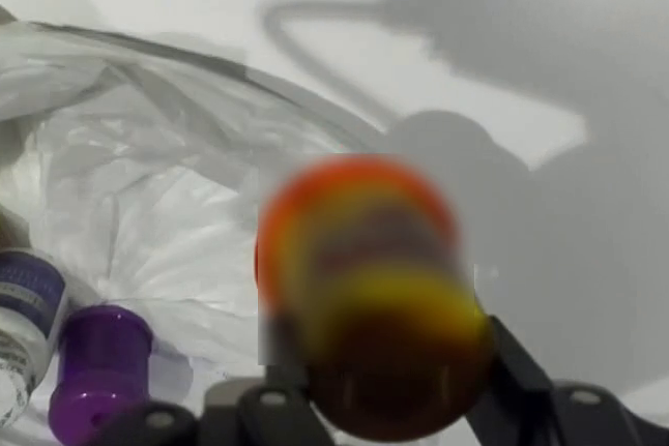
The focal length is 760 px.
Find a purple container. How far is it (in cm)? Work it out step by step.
Location: (107, 334)
Endpoints: (59, 372), (147, 385)
Apparent span = sqrt((147 - 59)^2 + (385 - 372)^2) = 89 px
Physical span: about 4.0 cm
Distance from the camera = focal length * physical span / apparent span = 760 * 4.0 / 89 = 34.2 cm
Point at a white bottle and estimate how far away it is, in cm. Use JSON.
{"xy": [1, 329], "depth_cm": 30.4}
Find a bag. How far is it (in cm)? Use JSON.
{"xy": [125, 143], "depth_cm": 30.7}
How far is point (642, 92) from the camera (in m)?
0.310
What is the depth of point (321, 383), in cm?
14.9
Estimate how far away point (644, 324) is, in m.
0.365
